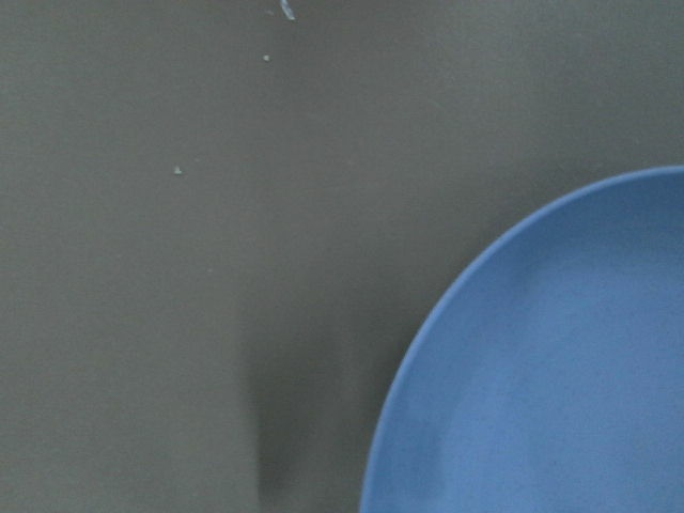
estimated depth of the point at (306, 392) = 16.8cm.
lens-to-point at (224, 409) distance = 16.5cm.
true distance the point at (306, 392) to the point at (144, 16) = 14.6cm.
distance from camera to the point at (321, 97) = 18.2cm.
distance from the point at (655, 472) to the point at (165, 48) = 22.9cm.
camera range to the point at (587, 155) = 18.8cm.
